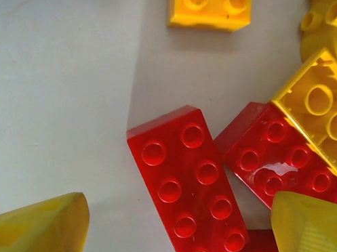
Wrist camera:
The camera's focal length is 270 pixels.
Tell me the sideways offset of the red brick seen at column 188, row 188 relative to the end effector. Right: 0.004 meters
How far forward along the approach axis does the red brick seen at column 188, row 188 sit relative to the gripper's fingertips? 0.010 meters
